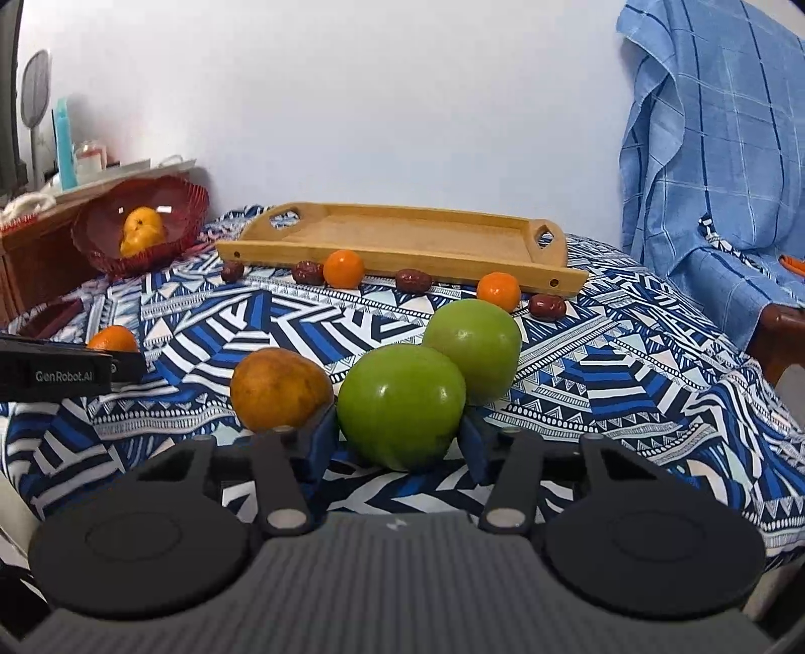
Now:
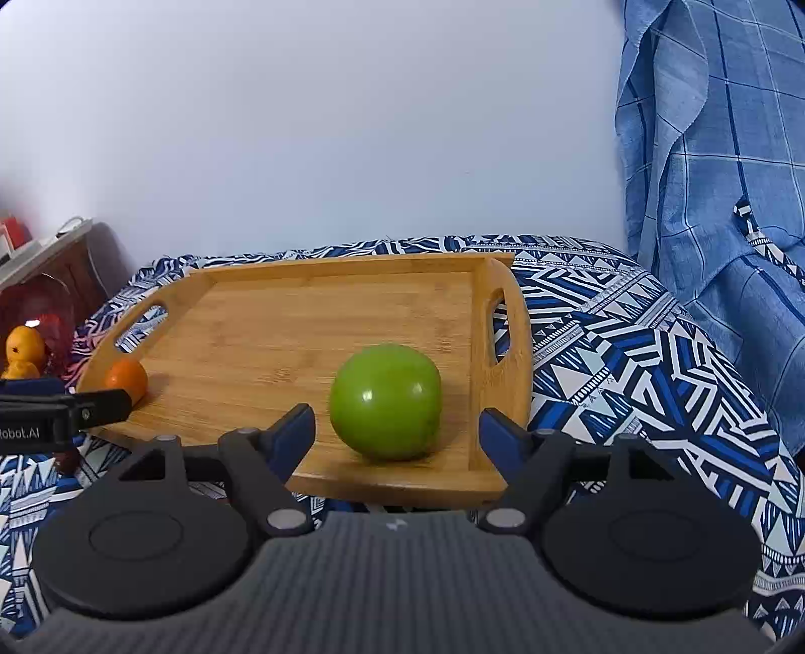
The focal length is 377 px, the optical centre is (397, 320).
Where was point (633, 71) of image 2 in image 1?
[636, 124]
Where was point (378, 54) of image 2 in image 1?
[464, 86]
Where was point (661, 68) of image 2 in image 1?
[654, 122]
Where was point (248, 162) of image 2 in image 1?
[352, 143]
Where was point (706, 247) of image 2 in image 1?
[677, 244]
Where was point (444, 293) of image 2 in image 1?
[504, 233]
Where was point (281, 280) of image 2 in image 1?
[388, 217]
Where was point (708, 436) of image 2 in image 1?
[669, 309]
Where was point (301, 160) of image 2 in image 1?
[395, 149]
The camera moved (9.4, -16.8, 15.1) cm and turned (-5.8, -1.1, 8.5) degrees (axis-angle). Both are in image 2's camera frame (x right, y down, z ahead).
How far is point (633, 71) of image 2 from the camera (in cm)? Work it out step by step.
In image 1: (636, 124)
Lens distortion: too large to triangulate
Depth by eye: about 33.5 cm
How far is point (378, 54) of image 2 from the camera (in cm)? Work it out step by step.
In image 1: (464, 86)
Lens distortion: too large to triangulate
Depth by eye: about 41.2 cm
